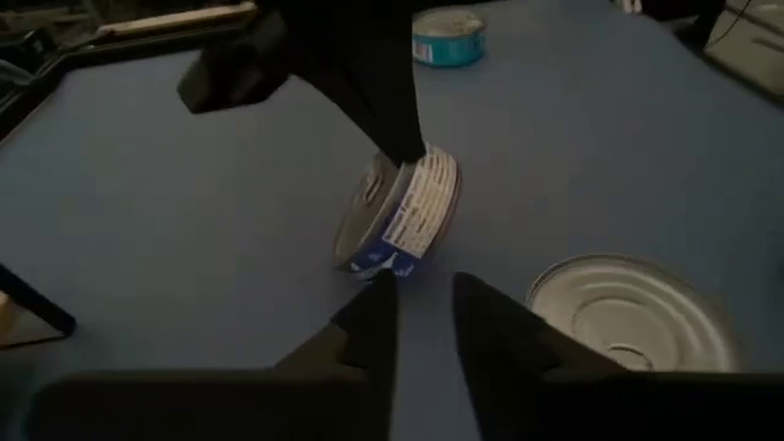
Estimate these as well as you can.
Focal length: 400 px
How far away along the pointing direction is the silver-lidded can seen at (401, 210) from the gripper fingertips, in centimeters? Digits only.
7.6
